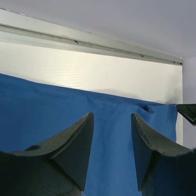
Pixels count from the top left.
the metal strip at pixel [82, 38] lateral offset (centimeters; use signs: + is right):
-7.3
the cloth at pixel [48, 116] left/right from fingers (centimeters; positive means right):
-10.5
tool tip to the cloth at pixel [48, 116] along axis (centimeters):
5.6
